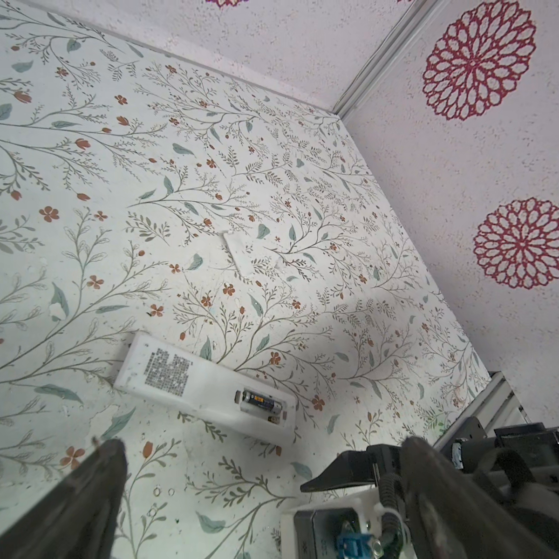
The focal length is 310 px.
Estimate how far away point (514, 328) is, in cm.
65.9
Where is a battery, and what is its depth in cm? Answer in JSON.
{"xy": [264, 402], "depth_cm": 31.9}
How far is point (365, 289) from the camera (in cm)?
54.9
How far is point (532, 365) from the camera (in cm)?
64.2
